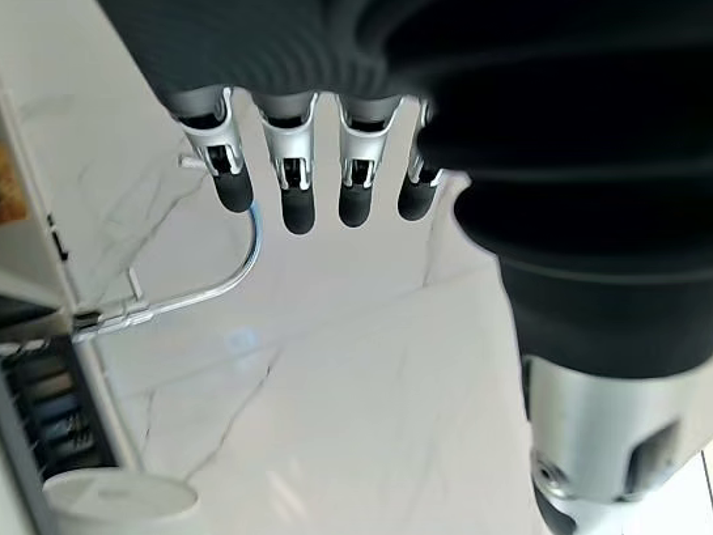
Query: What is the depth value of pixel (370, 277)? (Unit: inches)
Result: 27.7 in
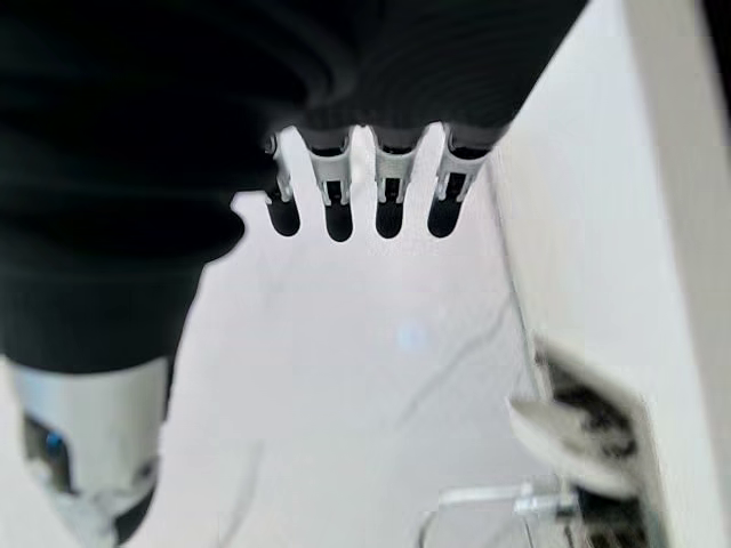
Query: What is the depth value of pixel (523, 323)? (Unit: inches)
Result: 25.2 in
